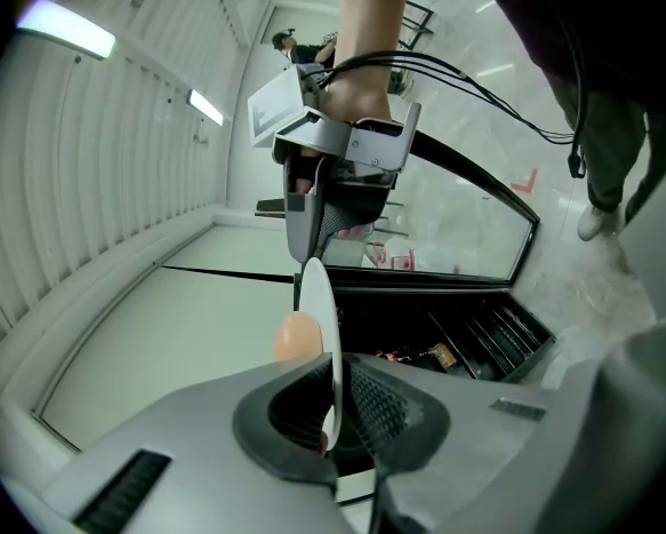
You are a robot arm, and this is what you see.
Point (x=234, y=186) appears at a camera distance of 3.52 metres.
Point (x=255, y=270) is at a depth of 1.85 metres.
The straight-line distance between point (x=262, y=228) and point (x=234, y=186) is 1.37 metres.
